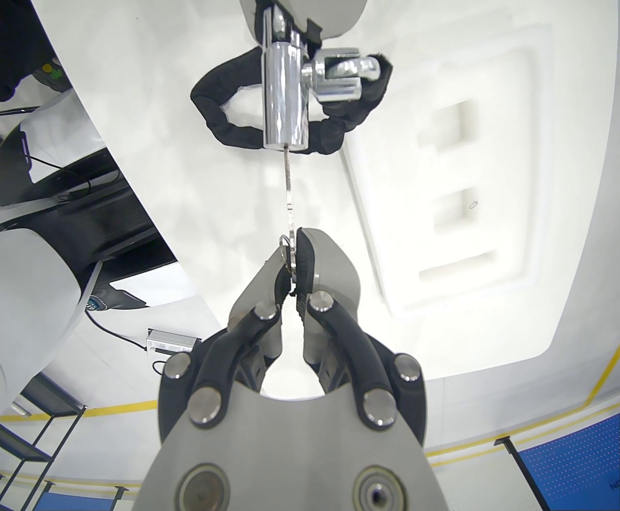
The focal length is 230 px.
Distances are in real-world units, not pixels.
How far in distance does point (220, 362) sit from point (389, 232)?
249 millimetres

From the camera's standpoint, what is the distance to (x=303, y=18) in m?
0.074

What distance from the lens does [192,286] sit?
2.257ft

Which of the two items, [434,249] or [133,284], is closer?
[434,249]

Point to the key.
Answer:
(288, 193)

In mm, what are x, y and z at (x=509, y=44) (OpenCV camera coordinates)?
(181, -174, 174)

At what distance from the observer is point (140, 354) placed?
4.249 ft

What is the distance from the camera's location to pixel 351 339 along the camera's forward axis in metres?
0.071

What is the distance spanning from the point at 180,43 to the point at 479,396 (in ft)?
7.830

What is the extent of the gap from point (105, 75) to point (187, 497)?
35.8 centimetres

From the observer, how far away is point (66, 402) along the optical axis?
1.412 meters

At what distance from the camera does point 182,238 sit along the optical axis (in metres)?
0.329

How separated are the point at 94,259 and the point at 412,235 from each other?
0.776 m

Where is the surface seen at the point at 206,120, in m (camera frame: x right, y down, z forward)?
(-0.099, -0.133, 0.240)

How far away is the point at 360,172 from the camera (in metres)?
0.237

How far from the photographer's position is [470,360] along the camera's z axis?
43.8 centimetres

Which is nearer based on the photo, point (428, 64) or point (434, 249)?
point (428, 64)

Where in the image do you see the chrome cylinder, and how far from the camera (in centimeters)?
[285, 97], 8.5 centimeters
